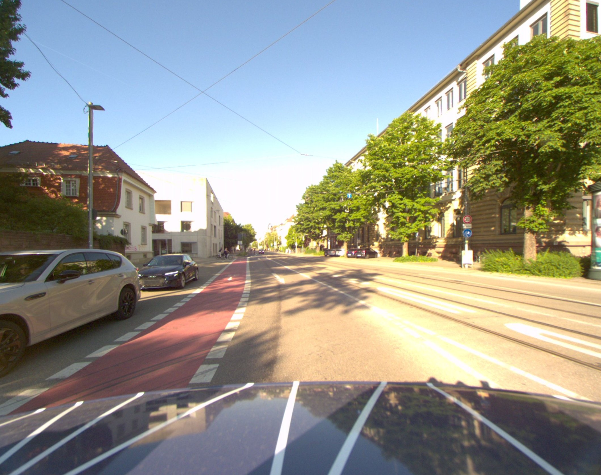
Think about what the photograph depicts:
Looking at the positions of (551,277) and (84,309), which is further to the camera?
(551,277)

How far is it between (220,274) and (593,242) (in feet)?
63.8

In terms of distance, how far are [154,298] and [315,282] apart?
6643mm

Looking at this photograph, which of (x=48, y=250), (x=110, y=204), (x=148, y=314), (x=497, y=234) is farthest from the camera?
(x=497, y=234)

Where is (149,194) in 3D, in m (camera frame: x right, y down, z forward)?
(-16.53, -4.63, 28.38)

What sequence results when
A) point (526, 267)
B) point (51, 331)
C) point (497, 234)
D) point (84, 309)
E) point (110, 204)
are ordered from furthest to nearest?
point (497, 234), point (110, 204), point (526, 267), point (84, 309), point (51, 331)

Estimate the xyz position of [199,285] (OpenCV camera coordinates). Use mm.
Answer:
(-4738, 2278, 11943)

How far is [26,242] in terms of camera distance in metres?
11.6

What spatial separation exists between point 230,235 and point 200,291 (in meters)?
67.4

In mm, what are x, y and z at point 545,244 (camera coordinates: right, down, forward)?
(17204, 555, 18534)

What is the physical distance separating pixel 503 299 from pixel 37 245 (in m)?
19.3

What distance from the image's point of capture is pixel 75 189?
21.0 m

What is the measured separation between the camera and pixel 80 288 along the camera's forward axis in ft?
15.3

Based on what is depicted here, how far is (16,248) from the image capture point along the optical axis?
10997 mm

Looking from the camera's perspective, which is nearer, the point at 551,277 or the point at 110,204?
the point at 551,277

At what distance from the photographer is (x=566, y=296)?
8.66m

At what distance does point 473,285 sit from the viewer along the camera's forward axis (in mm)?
11034

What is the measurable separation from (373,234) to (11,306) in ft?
145

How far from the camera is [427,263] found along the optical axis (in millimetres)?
24807

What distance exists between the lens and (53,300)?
4.04 meters

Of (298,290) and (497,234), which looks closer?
(298,290)

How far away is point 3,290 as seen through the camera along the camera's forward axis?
380 cm

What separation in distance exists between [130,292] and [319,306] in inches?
193
